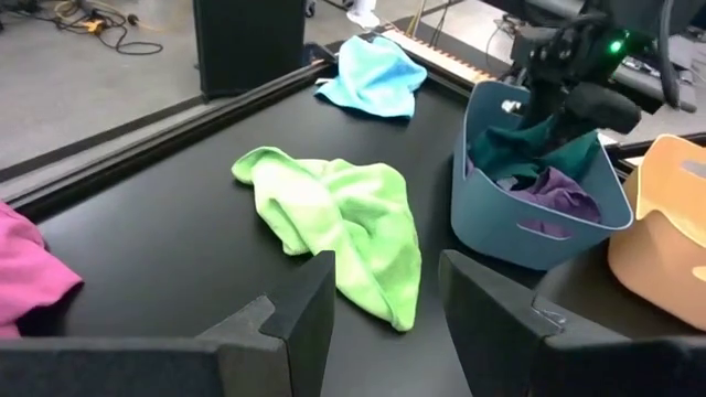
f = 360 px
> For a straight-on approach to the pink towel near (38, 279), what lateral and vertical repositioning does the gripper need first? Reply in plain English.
Move 28.8 cm to the left and 11.3 cm down to align with the pink towel near (38, 279).
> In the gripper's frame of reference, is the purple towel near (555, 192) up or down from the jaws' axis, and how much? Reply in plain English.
The up/down move of the end effector in its own frame that lines it up with the purple towel near (555, 192) is 8.7 cm down.
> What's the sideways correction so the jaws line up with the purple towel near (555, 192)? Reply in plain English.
Just about 24.1 cm to the right.
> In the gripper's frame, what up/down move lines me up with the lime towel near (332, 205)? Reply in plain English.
The TCP, moving up or down in the gripper frame to center on the lime towel near (332, 205), needs to go 9.0 cm down.
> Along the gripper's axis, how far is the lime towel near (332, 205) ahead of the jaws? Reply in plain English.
Looks like 29.2 cm.
